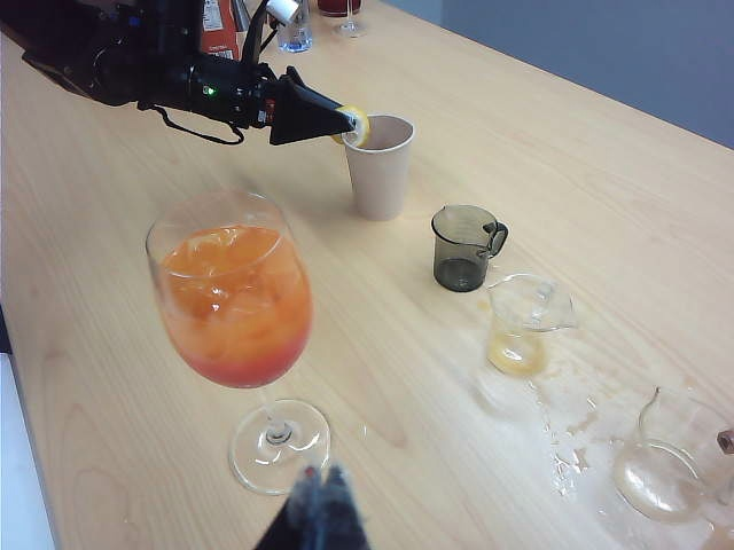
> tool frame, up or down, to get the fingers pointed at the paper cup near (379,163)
down
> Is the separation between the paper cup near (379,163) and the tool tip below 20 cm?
no
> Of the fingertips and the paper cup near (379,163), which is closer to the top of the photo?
the paper cup near (379,163)
